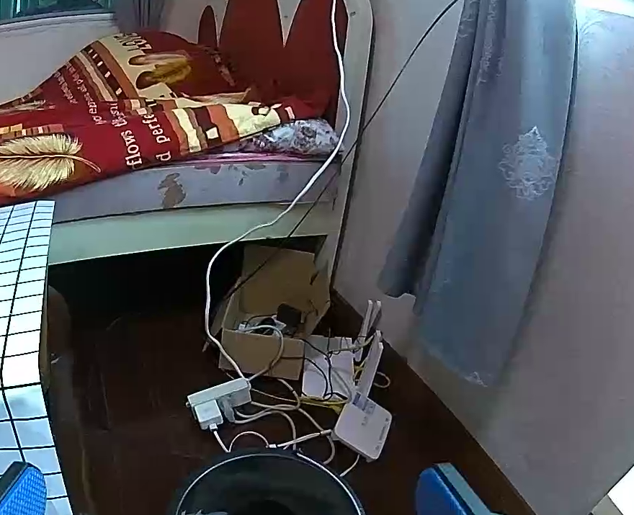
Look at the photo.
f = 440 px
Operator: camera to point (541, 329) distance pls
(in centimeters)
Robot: 70.5 centimeters
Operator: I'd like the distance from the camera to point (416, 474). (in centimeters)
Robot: 82.1 centimeters
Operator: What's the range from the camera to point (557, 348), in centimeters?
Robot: 67.1 centimeters
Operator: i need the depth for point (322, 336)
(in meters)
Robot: 1.205 meters
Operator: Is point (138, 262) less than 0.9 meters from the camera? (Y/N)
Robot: N
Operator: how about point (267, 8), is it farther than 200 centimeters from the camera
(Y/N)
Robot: N
